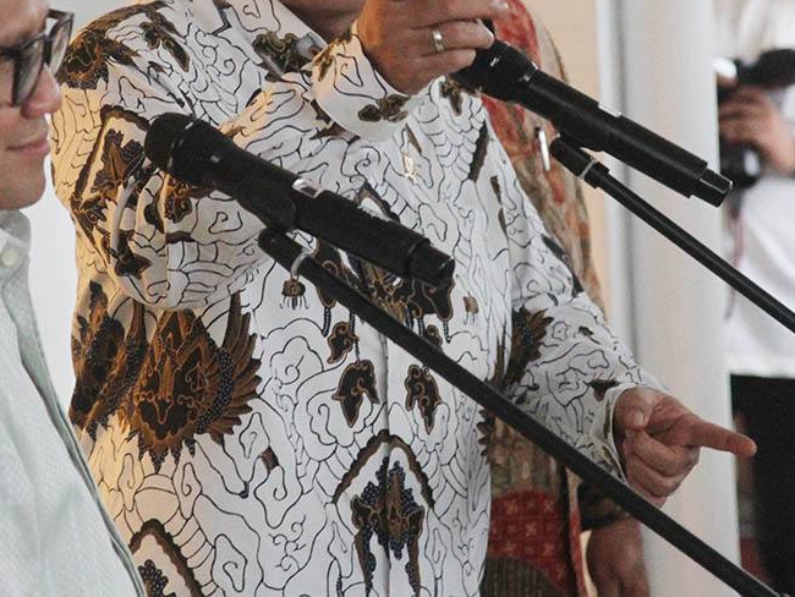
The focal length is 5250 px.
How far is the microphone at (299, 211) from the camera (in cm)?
367.4
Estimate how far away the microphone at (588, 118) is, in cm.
391.2
